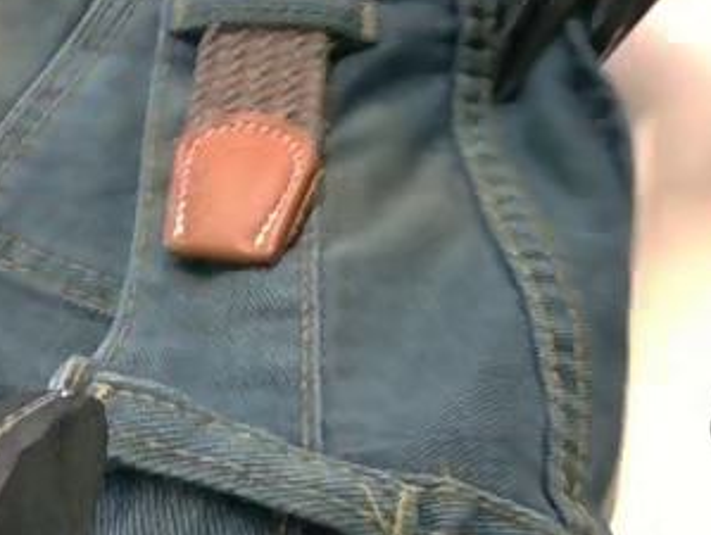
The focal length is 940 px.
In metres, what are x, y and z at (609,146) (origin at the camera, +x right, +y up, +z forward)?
(0.065, 0.031, 0.244)

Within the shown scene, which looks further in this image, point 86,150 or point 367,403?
point 86,150

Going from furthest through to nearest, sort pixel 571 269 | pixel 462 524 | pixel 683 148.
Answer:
pixel 683 148
pixel 571 269
pixel 462 524

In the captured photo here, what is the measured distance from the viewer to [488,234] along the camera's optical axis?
219 millimetres

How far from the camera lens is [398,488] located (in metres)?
0.168

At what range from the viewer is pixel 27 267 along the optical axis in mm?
219

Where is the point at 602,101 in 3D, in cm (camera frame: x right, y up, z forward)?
(6.4, 4.3, 24.9)

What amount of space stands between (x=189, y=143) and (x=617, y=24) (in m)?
0.118

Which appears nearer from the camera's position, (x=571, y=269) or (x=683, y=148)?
(x=571, y=269)

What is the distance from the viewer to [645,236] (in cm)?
24.8

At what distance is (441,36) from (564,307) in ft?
0.289

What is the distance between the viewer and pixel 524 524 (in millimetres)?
169

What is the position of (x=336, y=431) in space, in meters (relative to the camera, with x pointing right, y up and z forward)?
(-0.004, -0.032, 0.178)

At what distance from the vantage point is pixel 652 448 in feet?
0.671

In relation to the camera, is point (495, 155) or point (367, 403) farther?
point (495, 155)

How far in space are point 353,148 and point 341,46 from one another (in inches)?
1.30

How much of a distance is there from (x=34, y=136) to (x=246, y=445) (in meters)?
0.119

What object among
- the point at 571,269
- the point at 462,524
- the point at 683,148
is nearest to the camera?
the point at 462,524

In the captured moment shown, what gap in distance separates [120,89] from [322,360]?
0.112m

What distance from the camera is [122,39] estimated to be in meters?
0.274

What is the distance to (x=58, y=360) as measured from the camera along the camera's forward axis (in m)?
0.201

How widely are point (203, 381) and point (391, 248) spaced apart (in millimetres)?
54

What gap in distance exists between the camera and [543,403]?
0.612ft
